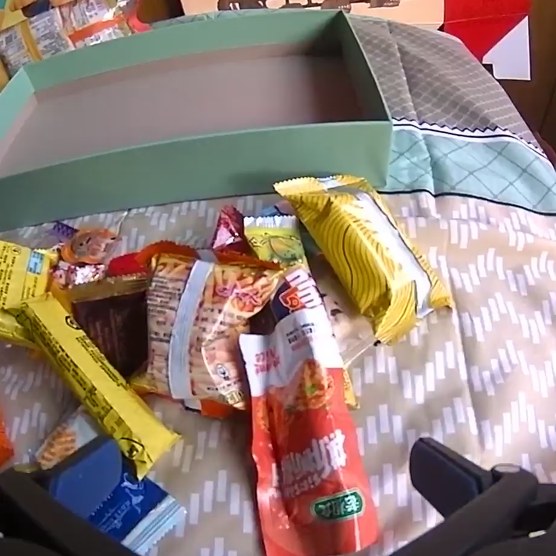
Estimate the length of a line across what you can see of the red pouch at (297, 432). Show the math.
Real size ≈ 5.1 cm
Endpoints: (252, 441), (353, 422)
Apparent size = √((353 - 252)² + (441 - 422)²) = 103 px
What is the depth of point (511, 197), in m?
0.306
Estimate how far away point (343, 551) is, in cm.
18.8
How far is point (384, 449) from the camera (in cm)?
22.4
